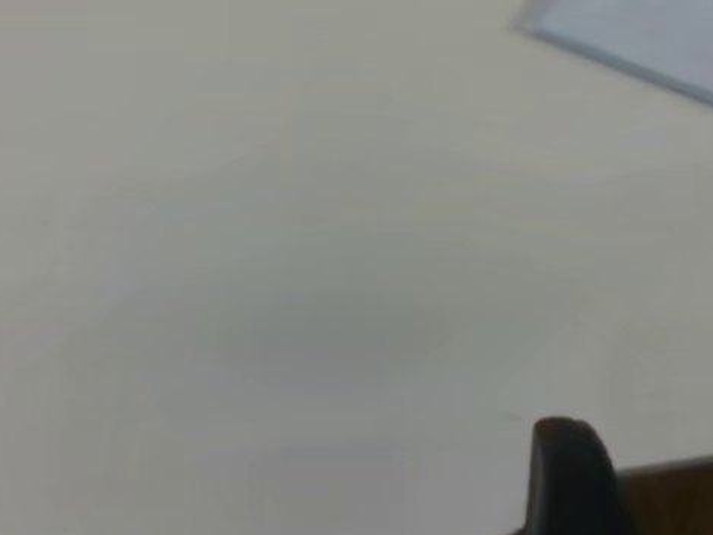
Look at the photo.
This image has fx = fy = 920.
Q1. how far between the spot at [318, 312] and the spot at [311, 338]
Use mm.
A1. Around 15 mm, point to point.

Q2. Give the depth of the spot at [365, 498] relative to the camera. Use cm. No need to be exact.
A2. Around 46 cm.

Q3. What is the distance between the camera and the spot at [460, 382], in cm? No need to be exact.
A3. I'd estimate 49 cm.

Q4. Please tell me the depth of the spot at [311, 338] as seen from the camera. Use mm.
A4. Depth: 497 mm.

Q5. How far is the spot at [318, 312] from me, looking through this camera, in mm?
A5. Roughly 504 mm from the viewpoint.

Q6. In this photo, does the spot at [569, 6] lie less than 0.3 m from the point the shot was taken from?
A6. No.

